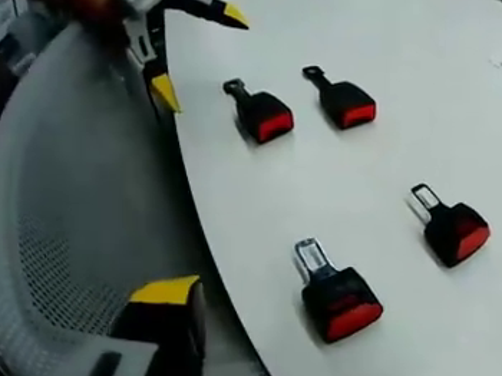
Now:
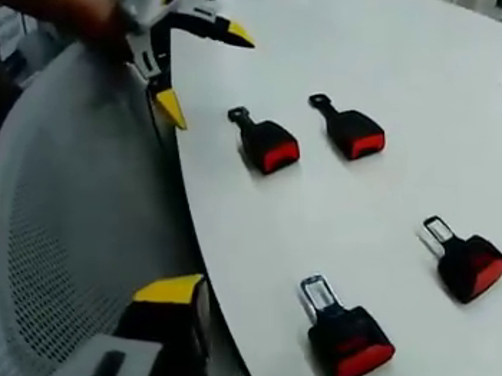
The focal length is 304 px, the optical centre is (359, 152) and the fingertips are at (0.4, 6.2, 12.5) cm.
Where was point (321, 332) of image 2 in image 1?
[314, 292]
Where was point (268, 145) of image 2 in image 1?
[263, 116]
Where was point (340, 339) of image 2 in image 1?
[332, 299]
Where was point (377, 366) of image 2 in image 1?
[367, 325]
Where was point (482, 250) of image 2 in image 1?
[467, 217]
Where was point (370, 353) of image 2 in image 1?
[360, 312]
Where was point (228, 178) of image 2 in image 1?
[224, 149]
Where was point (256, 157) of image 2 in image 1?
[251, 126]
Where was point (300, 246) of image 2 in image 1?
[293, 211]
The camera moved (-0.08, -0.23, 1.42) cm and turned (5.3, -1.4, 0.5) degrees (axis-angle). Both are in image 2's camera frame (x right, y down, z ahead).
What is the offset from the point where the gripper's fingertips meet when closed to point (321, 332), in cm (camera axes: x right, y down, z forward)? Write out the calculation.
Match in image 1: (314, 292)
Lens distortion: too large to triangulate
Depth by eye: about 18.4 cm
Right of the camera: about -2.6 cm
Down from the camera: about 12.5 cm
Offset = (right, down, depth) - fingertips = (-2.6, 12.5, 18.4) - (0.4, 6.2, 12.5) = (-3.0, 6.3, 5.9) cm
Between the fingers? no
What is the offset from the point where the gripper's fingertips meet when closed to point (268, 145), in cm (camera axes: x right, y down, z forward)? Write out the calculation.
Match in image 1: (263, 116)
Lens distortion: small
Without the rotation = (263, 116) rotated by (-5.3, 1.4, -0.5) degrees = (272, 145)
Parallax in x = 272 - 268 = 4 px, too small to triangulate
Depth by eye: about 31.5 cm
Right of the camera: about -9.7 cm
Down from the camera: about -0.7 cm
Offset = (right, down, depth) - fingertips = (-9.7, -0.7, 31.5) - (0.4, 6.2, 12.5) = (-10.1, -6.9, 19.0) cm
Between the fingers? no
